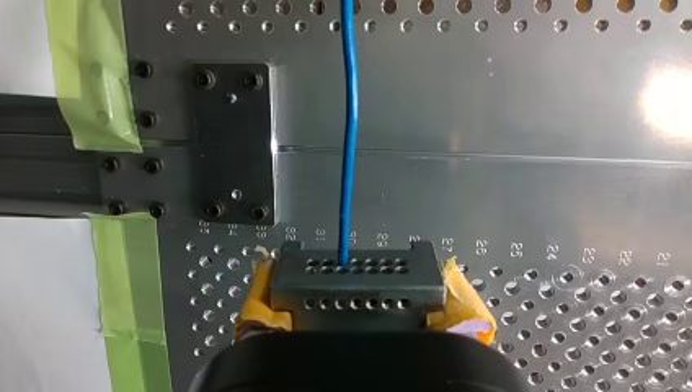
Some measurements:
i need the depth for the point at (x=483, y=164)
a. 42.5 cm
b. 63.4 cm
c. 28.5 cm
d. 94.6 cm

c.

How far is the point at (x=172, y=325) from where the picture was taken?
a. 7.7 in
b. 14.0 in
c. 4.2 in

b.

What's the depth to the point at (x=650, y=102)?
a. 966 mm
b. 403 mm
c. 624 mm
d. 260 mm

d.

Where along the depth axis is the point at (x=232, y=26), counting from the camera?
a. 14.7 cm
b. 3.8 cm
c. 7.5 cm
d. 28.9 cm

d.

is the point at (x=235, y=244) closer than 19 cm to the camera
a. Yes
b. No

b.

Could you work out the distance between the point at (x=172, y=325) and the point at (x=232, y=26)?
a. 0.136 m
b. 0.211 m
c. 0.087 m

b.

